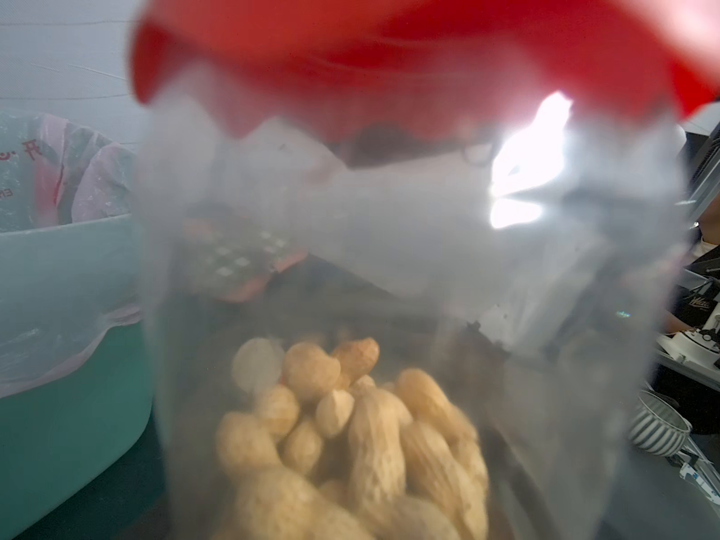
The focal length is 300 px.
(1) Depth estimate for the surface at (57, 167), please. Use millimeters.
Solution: around 274 mm
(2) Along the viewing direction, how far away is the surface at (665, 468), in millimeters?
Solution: around 555 mm
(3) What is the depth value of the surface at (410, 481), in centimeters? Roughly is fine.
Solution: around 7 cm
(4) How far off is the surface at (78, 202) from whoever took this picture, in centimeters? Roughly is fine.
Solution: around 27 cm
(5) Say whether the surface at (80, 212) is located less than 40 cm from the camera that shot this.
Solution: yes
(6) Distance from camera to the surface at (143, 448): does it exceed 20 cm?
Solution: yes
